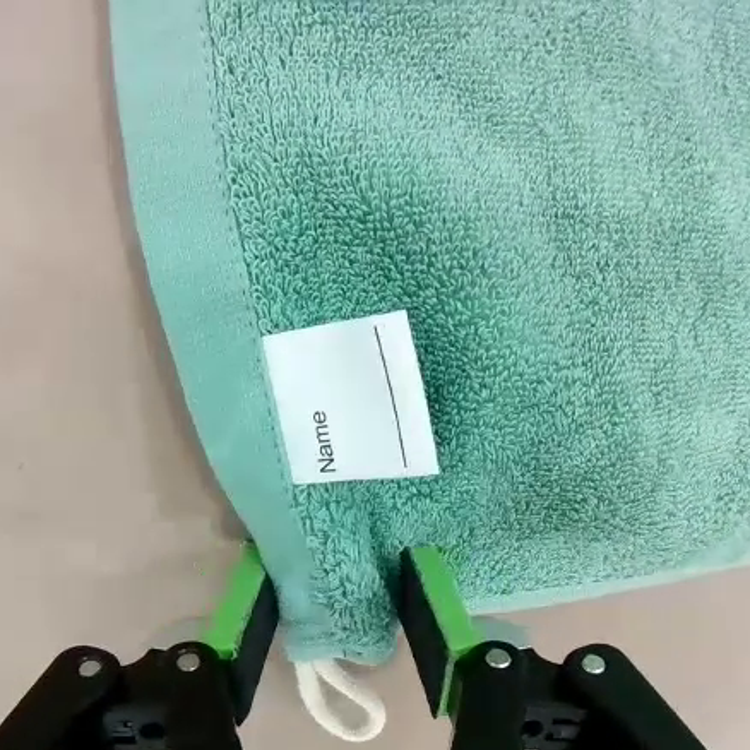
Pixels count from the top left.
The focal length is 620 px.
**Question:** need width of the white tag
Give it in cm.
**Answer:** 3.1

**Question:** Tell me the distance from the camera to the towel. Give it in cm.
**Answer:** 12.0

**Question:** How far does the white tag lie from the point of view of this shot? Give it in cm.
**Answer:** 12.7

